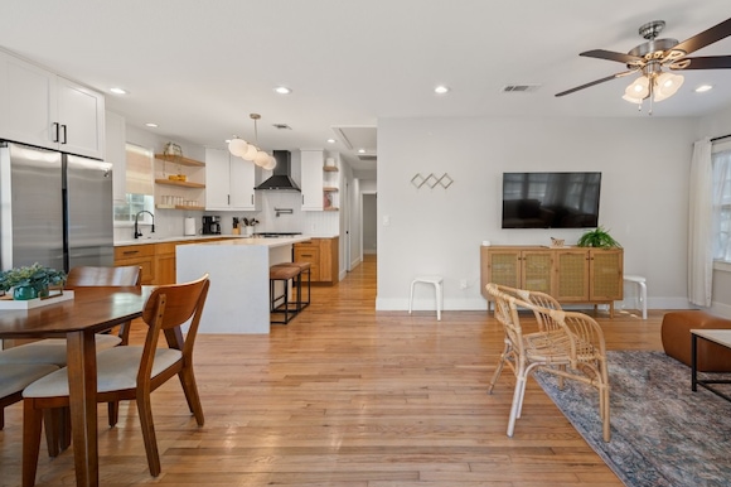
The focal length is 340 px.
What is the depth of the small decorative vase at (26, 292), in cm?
157.7
